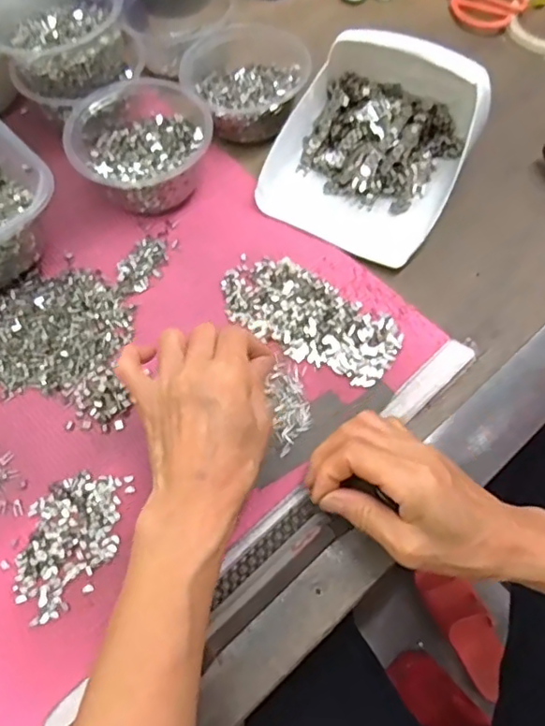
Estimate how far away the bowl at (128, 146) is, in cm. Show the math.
Opposite edges: (62, 139), (212, 139)
Physical size ≈ 12.8 cm
Size in the image = 212 − 62 = 150 px
Focal length ≈ 560 px
Depth = focal length × physical size / size in the image = 560 × 12.8 / 150 = 47.8 cm
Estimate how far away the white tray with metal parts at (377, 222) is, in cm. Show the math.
Opposite edges: (424, 39), (326, 242)
Physical size ≈ 18.9 cm
Size in the image = √((424 − 326)² + (242 − 39)²) = 225 px
Depth = focal length × physical size / size in the image = 560 × 18.9 / 225 = 47.0 cm
